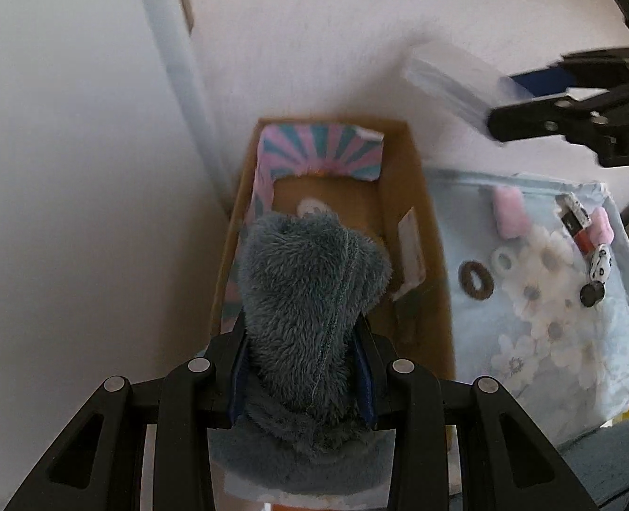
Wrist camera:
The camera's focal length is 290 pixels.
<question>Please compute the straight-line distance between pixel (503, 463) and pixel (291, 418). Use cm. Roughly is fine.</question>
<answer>7 cm</answer>
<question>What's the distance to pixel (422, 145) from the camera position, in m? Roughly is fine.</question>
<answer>0.33 m</answer>
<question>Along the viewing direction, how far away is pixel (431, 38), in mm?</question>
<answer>201 mm</answer>
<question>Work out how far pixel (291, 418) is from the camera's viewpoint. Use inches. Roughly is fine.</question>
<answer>3 in</answer>
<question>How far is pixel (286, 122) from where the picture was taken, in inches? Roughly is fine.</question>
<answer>12 in</answer>
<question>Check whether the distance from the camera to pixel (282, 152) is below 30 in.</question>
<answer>Yes</answer>
